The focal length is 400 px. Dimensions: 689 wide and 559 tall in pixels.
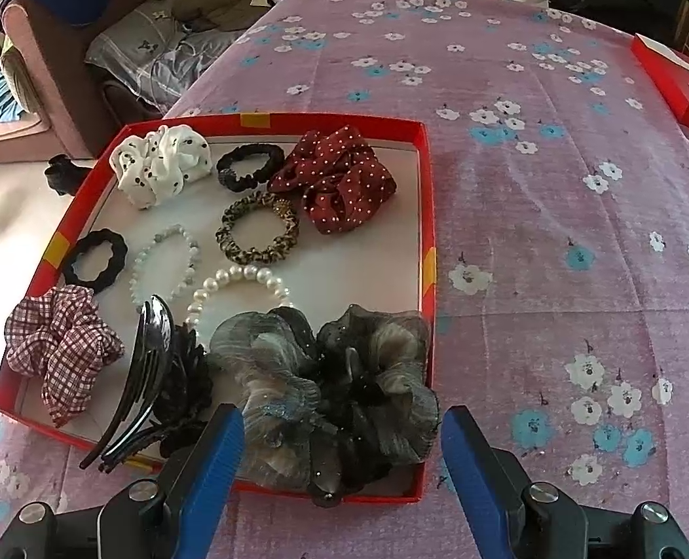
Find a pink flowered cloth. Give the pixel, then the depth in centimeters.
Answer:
(610,262), 24.9 centimeters

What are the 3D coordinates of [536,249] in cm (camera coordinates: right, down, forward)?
(13.3, -2.2, 25.6)

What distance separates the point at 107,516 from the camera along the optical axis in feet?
0.196

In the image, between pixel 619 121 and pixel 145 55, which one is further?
pixel 145 55

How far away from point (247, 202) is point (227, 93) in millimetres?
190

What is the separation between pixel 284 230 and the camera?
0.262 metres

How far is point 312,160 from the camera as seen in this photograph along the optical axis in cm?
25.4

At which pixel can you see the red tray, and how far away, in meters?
[429,221], 0.243 meters

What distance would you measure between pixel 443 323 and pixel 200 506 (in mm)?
182

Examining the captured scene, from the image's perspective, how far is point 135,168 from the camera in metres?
0.251

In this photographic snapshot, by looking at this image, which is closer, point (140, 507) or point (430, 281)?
point (140, 507)

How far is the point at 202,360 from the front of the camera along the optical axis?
0.203 meters

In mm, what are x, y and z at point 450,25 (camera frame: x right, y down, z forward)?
(146, -356, 467)

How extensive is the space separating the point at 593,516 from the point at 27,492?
29.0cm

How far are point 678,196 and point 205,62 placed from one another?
1367 mm

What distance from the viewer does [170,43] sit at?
4.171ft

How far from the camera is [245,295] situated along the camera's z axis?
9.26 inches

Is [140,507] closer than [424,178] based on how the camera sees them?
Yes

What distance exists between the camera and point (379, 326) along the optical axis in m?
0.191
